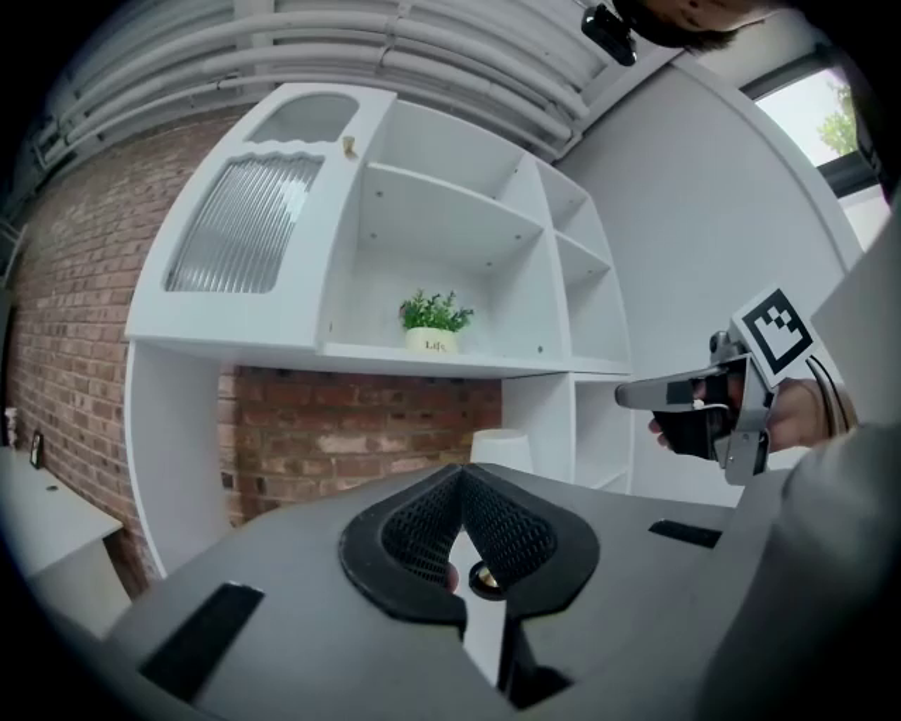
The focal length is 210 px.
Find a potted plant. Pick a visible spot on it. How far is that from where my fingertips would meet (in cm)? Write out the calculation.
Where the fingertips would meet: pixel (470, 456), depth ≈ 11.0 cm
Potted plant: pixel (432, 324), depth ≈ 43.6 cm
Ahead = object depth − fingertip depth = 43.6 − 11.0 = 32.6 cm
Right of the fingertips ≈ -5.6 cm
Down from the fingertips ≈ -12.4 cm
Total distance = √(ahead² + right² + down²) = √(32.6² + (-5.6)² + (-12.4)²) = 35.3 cm
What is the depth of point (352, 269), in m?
0.436
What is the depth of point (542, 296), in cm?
42.5
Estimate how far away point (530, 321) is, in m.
0.460
